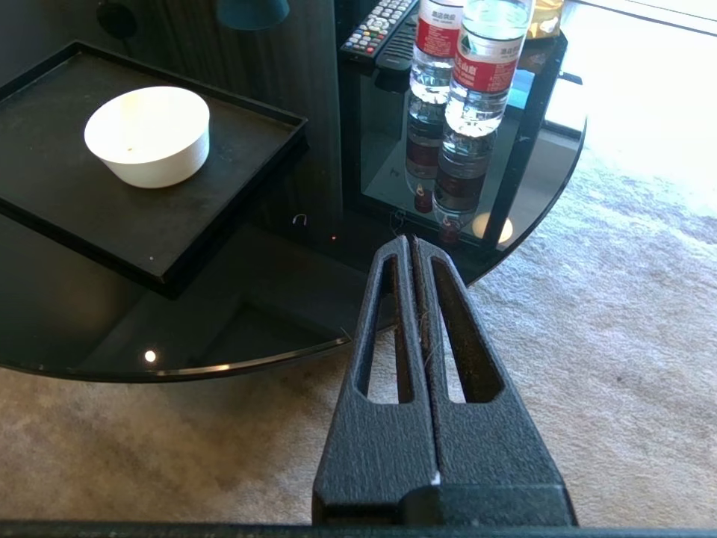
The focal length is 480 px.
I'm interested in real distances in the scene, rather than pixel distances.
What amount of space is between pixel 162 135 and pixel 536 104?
1.443 feet

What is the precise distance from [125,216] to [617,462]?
80.9cm

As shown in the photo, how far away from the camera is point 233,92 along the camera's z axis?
59.5 cm

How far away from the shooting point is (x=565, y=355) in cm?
88.5

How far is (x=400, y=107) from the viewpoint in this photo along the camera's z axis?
0.58 metres

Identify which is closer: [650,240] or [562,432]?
[562,432]

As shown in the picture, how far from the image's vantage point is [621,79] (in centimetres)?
137.6

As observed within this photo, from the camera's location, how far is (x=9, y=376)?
85.4cm

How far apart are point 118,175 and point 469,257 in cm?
35.4

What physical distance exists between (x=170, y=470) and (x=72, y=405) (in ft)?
0.71

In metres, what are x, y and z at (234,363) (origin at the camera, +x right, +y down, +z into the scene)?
(-0.101, 0.077, 0.393)

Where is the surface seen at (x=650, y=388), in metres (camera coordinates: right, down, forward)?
(0.526, 0.214, 0.845)

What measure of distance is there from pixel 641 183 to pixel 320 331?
106.3cm

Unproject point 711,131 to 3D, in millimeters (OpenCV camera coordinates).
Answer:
(932, -364, 1236)

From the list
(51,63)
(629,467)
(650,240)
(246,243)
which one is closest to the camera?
(246,243)

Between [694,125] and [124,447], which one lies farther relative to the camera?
[694,125]

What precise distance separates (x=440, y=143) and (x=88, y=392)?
28.34 inches

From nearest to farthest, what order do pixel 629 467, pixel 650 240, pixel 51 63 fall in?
pixel 51 63
pixel 629 467
pixel 650 240

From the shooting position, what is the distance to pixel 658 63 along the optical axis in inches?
55.92

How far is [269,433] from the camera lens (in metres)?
0.79

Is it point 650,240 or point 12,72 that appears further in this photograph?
point 650,240

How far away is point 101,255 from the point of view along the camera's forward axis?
1.490 feet

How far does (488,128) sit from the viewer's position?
532 millimetres
